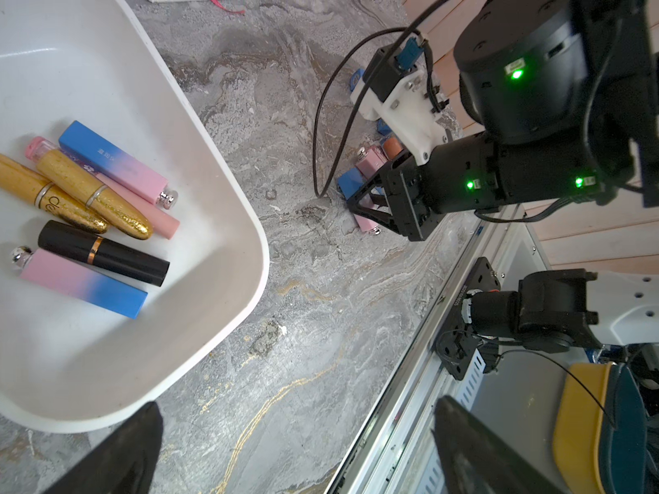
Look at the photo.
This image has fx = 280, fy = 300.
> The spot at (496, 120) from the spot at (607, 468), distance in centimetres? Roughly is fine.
62 centimeters
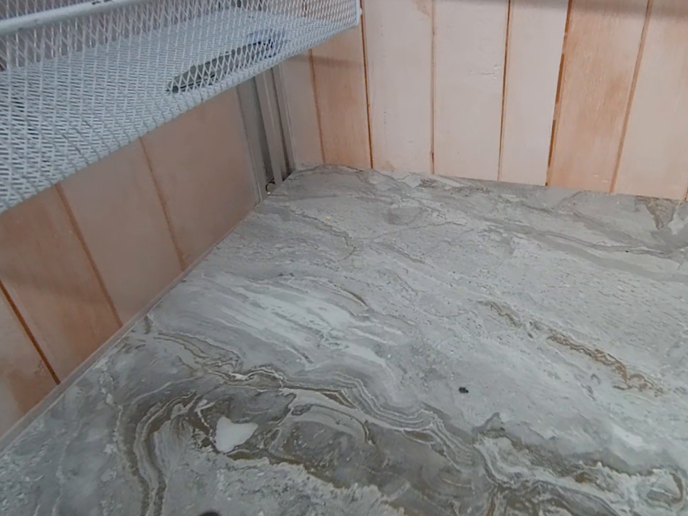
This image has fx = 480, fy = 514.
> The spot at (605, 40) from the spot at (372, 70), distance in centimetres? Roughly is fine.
22 centimeters
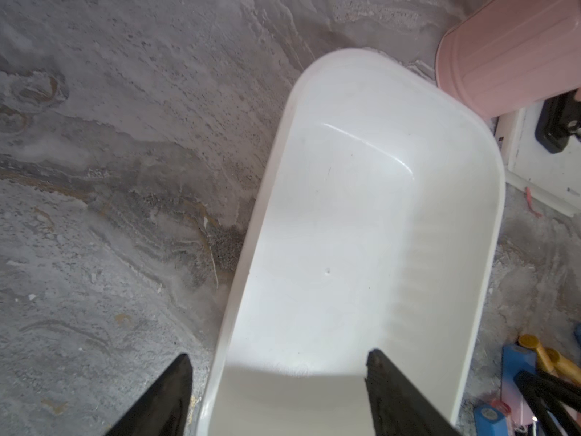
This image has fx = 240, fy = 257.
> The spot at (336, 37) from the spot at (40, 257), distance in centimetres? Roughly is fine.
26 centimeters
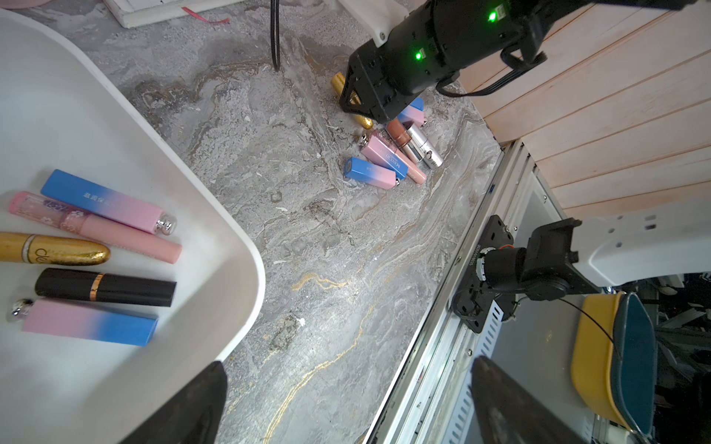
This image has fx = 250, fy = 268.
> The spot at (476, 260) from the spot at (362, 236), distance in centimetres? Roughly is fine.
22 centimeters
